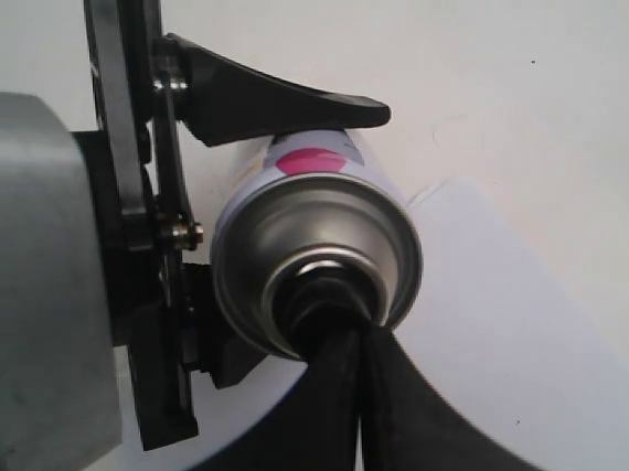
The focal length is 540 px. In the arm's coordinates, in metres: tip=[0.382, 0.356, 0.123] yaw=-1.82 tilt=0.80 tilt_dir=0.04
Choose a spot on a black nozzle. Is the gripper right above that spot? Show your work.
Black nozzle: at (313, 297)
Where the gripper would land: (433, 438)
Gap right in the image ≈ -0.012 m
Gap up in the image ≈ 0.024 m
Image right, in the arm's axes = (cos(yaw), sin(yaw)) = (cos(-1.82), sin(-1.82)) = (-0.247, -0.969)
Image up, in the arm's axes = (-sin(yaw), cos(yaw)) = (0.969, -0.247)
Move = gap right × image right + gap up × image up = -0.012 × (-0.247, -0.969) + 0.024 × (0.969, -0.247) = (0.026, 0.006) m
Goal = tip + move = (0.382, 0.356) + (0.026, 0.006) = (0.408, 0.362) m
Length of the move = √(0.026² + 0.006²) = 0.027 m
Lined up (within 0.02 m)? 0.027 ≥ 0.02, so no
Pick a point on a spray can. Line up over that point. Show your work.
Spray can: at (320, 242)
Where the gripper would land: (433, 438)
Gap right in the image ≈ -0.012 m
Gap up in the image ≈ 0.040 m
Image right, in the arm's axes = (cos(yaw), sin(yaw)) = (cos(-1.82), sin(-1.82)) = (-0.247, -0.969)
Image up, in the arm's axes = (-sin(yaw), cos(yaw)) = (0.969, -0.247)
Move = gap right × image right + gap up × image up = -0.012 × (-0.247, -0.969) + 0.040 × (0.969, -0.247) = (0.042, 0.002) m
Goal = tip + move = (0.382, 0.356) + (0.042, 0.002) = (0.424, 0.358) m
Length of the move = √(0.042² + 0.002²) = 0.042 m
Lined up to begin with (within 0.02 m)? 0.042 ≥ 0.02, so no
